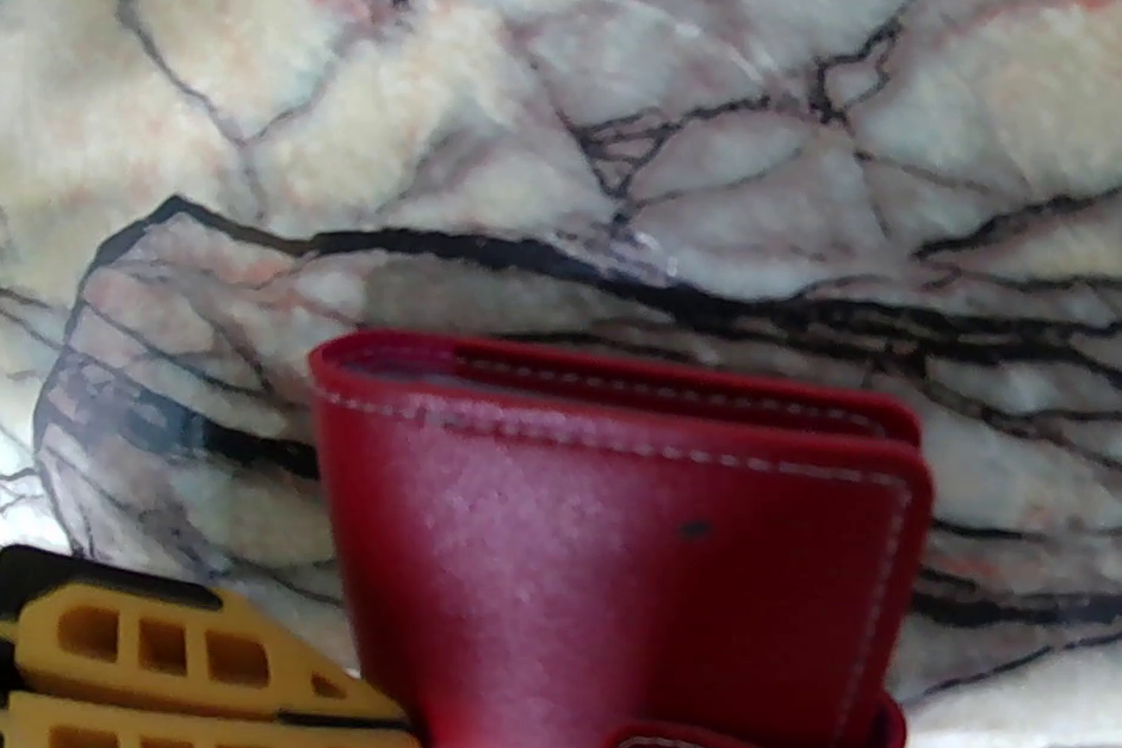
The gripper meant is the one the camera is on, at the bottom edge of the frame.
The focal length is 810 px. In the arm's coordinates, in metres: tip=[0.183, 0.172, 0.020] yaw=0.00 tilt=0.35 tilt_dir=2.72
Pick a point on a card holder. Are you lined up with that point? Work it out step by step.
Card holder: pixel (643, 561)
Spot straight below the gripper: (642, 733)
Gap right in the picture ≈ -0.001 m
Gap up in the picture ≈ 0.025 m
Picture right, in the arm's axes = (cos(yaw), sin(yaw)) = (cos(0.00), sin(0.00)) = (1.000, 0.000)
Picture up, in the arm's axes = (-sin(yaw), cos(yaw)) = (0.000, 1.000)
Move = gap right × picture right + gap up × picture up = -0.001 × (1.000, 0.000) + 0.025 × (0.000, 1.000) = (-0.001, 0.025) m
Goal = tip + move = (0.183, 0.172) + (-0.001, 0.025) = (0.182, 0.197) m
Distance to move = √((-0.001)² + 0.025²) = 0.025 m
Lined up (within 0.02 m)? 0.025 ≥ 0.02, so no
